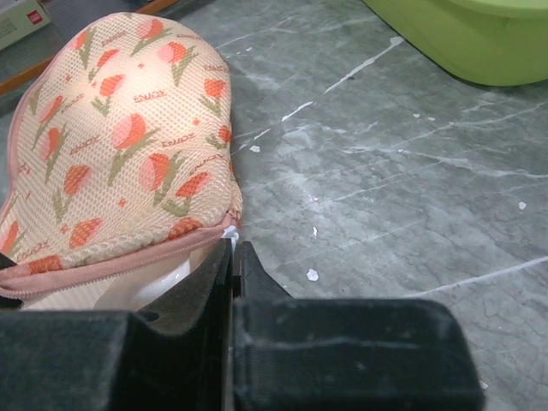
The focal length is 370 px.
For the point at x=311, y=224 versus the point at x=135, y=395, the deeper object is the point at x=311, y=224.
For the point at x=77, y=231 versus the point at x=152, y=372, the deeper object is the point at x=77, y=231.
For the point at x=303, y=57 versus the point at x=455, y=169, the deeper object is the point at x=303, y=57.
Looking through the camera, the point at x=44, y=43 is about 41.0 centimetres away.
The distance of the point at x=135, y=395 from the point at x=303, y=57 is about 34.0 centimetres.
